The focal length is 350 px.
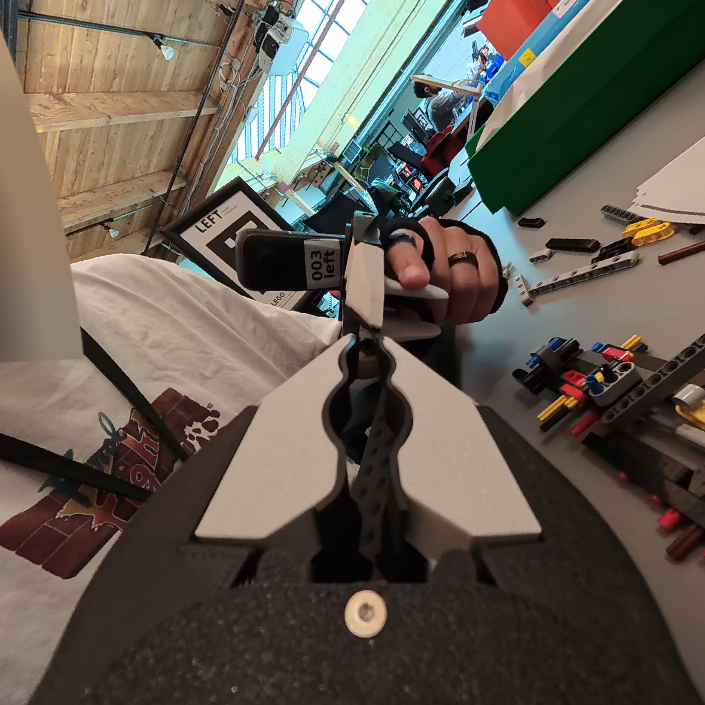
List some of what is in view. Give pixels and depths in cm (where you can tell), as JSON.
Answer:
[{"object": "small tan pin", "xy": [365, 358]}, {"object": "grey table", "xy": [540, 329], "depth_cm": 27.0}, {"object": "half-built model", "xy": [656, 413], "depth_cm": 14.5}, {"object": "dark holed beam", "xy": [373, 467], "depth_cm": 28.7}]

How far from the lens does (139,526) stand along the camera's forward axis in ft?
0.216

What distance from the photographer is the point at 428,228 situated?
0.793ft

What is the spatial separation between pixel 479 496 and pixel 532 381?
0.170 meters

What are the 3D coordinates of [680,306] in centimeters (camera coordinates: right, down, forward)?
(18.3, -2.4, 18.3)

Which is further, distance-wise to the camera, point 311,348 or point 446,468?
point 311,348

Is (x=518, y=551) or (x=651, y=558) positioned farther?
(x=651, y=558)

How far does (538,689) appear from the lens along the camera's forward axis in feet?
0.125

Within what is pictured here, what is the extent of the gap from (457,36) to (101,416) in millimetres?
6073

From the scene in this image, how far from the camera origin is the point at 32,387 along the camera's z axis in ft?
0.859

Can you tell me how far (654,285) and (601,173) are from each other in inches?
9.26

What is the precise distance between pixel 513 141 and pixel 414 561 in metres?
0.471

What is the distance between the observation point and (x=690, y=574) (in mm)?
107

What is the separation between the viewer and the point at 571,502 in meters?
0.065

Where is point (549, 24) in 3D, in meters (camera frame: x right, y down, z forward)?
(0.522, -0.850, 0.939)

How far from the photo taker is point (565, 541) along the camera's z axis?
5.8 cm

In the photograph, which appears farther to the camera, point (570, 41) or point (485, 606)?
point (570, 41)

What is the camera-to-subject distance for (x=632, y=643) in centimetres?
4.5
